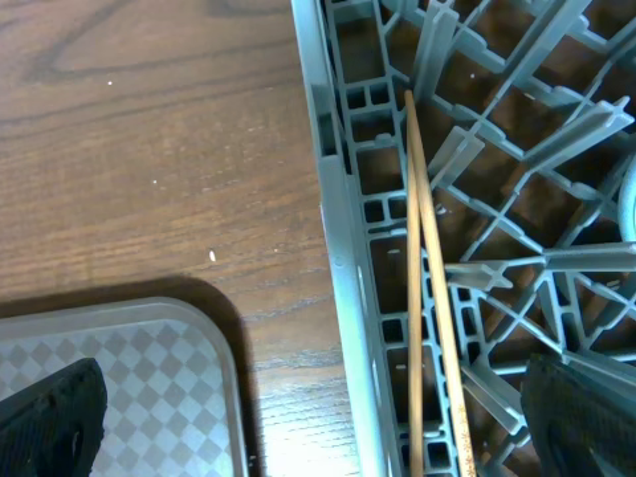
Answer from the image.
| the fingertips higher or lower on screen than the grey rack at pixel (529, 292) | lower |
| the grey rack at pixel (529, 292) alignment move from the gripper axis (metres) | right: 0.119, down: 0.050 |
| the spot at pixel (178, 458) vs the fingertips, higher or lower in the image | lower |
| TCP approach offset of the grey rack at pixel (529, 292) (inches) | 4.8 |
